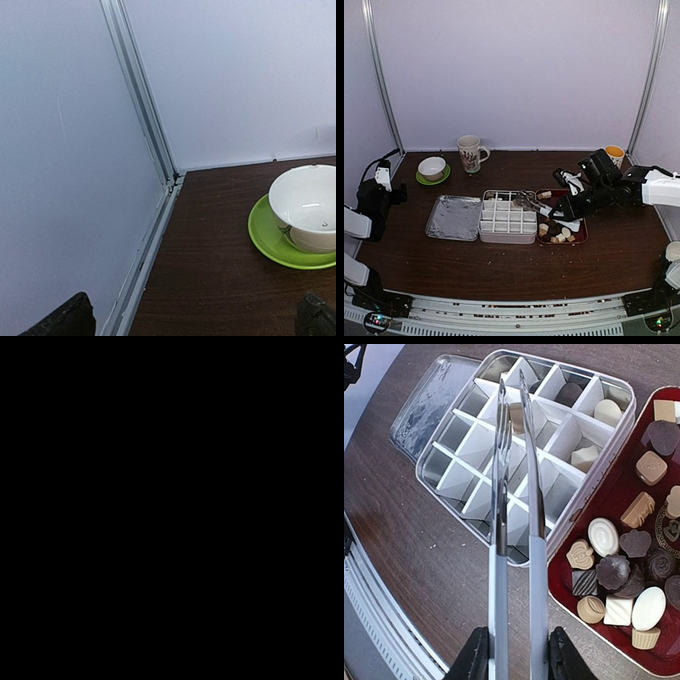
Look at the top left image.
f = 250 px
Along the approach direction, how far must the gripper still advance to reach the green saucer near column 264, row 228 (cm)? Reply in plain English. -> Roughly 18.3 cm ahead of the tips.
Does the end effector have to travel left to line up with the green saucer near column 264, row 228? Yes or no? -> no
